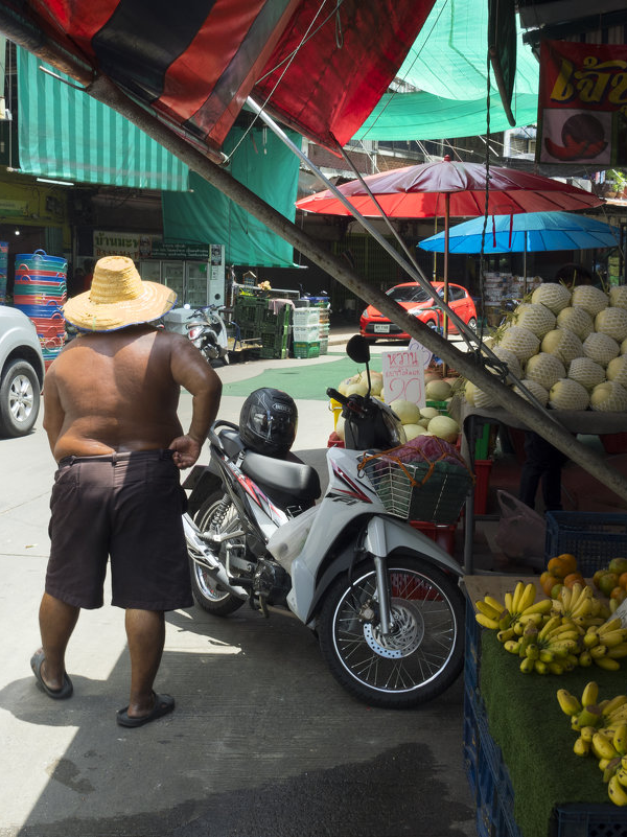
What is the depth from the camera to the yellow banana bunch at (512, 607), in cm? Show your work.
Opposite edges: (481, 625), (548, 599)
Physical size across the view ≈ 22.8 cm
Apparent size = √((548 - 481)² + (625 - 599)²) = 72 px
Focal length ≈ 940 px
Distance = focal length × physical size / apparent size = 940 × 22.8 / 72 = 297.7 cm
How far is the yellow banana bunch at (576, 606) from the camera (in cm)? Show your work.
Opposite edges: (550, 610), (608, 610)
Physical size across the view ≈ 18.4 cm
Apparent size = 608 - 550 = 58 px
Distance = focal length × physical size / apparent size = 940 × 18.4 / 58 = 298.2 cm
